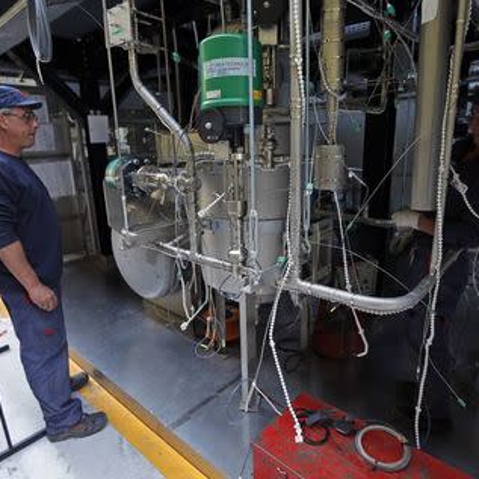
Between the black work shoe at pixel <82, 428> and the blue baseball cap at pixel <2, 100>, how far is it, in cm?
Roughly 159.6 cm.
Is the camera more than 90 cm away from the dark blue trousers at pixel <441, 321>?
Yep.
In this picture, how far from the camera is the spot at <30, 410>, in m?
Roughly 2.337 m.
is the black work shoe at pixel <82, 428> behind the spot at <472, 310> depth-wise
Nope.
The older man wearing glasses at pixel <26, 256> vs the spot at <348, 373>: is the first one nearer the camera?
Yep.
